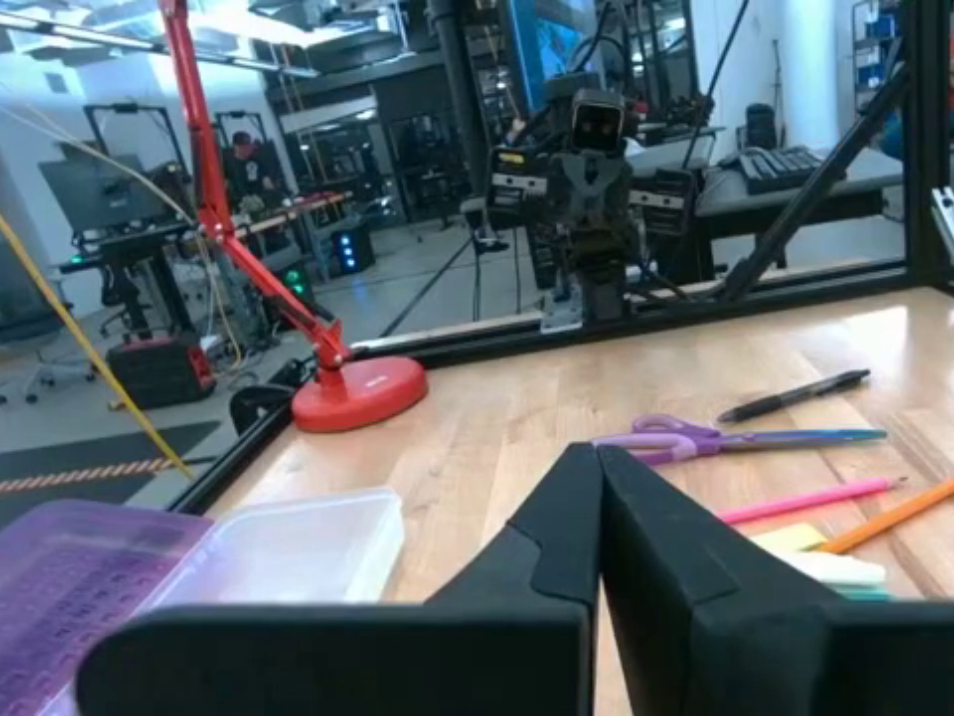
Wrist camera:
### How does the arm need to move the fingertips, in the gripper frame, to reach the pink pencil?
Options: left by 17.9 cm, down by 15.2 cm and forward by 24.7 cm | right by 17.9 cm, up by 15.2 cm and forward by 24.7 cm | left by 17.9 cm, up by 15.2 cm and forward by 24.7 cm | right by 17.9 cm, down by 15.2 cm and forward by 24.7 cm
right by 17.9 cm, down by 15.2 cm and forward by 24.7 cm

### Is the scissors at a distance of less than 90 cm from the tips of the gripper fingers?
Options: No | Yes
Yes

